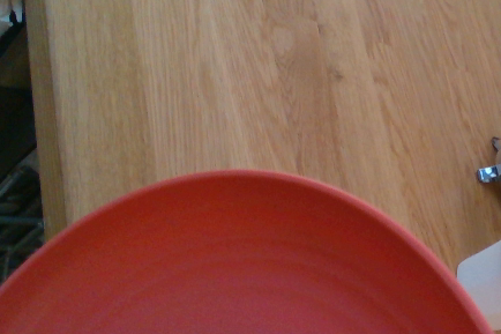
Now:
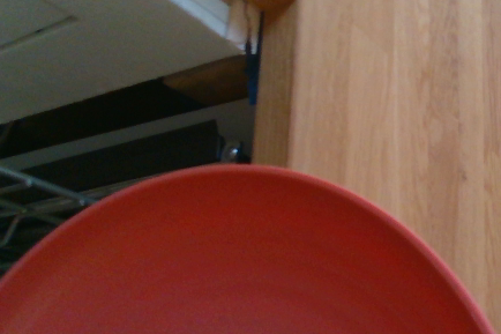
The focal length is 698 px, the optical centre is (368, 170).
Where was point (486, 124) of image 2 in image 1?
[363, 16]
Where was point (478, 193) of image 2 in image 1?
[365, 87]
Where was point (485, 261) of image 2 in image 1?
[392, 152]
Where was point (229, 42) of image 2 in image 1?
out of view
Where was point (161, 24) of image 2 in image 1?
out of view
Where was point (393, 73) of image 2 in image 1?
out of view
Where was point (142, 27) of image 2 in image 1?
out of view
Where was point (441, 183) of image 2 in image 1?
[303, 88]
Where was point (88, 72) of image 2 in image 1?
out of view
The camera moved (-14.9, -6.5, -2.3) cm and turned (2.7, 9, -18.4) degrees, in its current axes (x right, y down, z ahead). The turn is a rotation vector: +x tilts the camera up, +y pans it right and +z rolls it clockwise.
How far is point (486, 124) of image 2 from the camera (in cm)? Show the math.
Same point in image 1: (363, 16)
Lens distortion: small
Without the rotation = (363, 16) rotated by (-2.7, -9, 18.4) degrees = (299, 37)
Parallax in x = 299 − 486 = -187 px
Pixels from centre = 299 − 368 = -69 px
Depth = (focal length × move right − pixels from centre × move ahead) ÷ parallax = (698 × (-14.9) − (-69) × (-2.3)) ÷ (-187) = (-10400.2 − 158.7) ÷ (-187) = -10558.9 ÷ (-187) = 56.5 cm
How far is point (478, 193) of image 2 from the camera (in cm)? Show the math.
Same point in image 1: (365, 87)
Lens distortion: small
Without the rotation = (365, 87) rotated by (-2.7, -9, 18.4) degrees = (278, 105)
Parallax in x = 278 − 478 = -200 px
Pixels from centre = 278 − 368 = -90 px
Depth = (focal length × move right − pixels from centre × move ahead) ÷ parallax = (698 × (-14.9) − (-90) × (-2.3)) ÷ (-200) = (-10400.2 − 207) ÷ (-200) = -10607.2 ÷ (-200) = 53.0 cm
